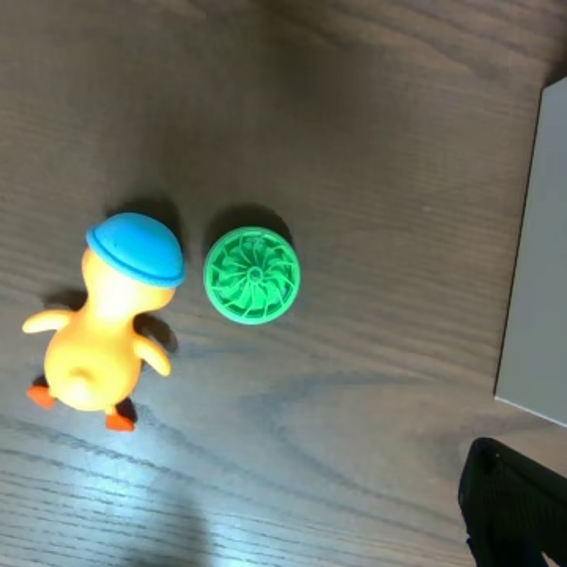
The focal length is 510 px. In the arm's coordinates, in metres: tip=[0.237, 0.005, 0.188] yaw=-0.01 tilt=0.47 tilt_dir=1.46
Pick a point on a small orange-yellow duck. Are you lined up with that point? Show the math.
Small orange-yellow duck: at (100, 352)
Spot straight below the gripper: (191, 347)
Error right in the picture ≈ -0.045 m
Error up in the picture ≈ 0.002 m
Picture right, in the arm's axes = (cos(yaw), sin(yaw)) = (cos(-0.01), sin(-0.01)) = (1.000, -0.010)
Picture up, in the arm's axes = (-sin(yaw), cos(yaw)) = (0.010, 1.000)
Move = error right * picture right + error up * picture up = -0.045 * (1.000, -0.010) + 0.002 * (0.010, 1.000) = (-0.045, 0.002) m
New position = tip + move = (0.237, 0.005) + (-0.045, 0.002) = (0.192, 0.007) m
Distance to move = sqrt((-0.045)^2 + 0.002^2) = 0.045 m
Lined up (within 0.02 m)? 0.045 >= 0.02, so no
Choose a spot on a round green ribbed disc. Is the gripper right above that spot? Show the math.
Round green ribbed disc: at (254, 266)
Spot straight below the gripper: (191, 347)
Error right in the picture ≈ 0.033 m
Error up in the picture ≈ 0.045 m
Picture right, in the arm's axes = (cos(yaw), sin(yaw)) = (cos(-0.01), sin(-0.01)) = (1.000, -0.010)
Picture up, in the arm's axes = (-sin(yaw), cos(yaw)) = (0.010, 1.000)
Move = error right * picture right + error up * picture up = 0.033 * (1.000, -0.010) + 0.045 * (0.010, 1.000) = (0.033, 0.045) m
New position = tip + move = (0.237, 0.005) + (0.033, 0.045) = (0.270, 0.050) m
Distance to move = sqrt(0.033^2 + 0.045^2) = 0.056 m
Lined up (within 0.02 m)? 0.056 >= 0.02, so no
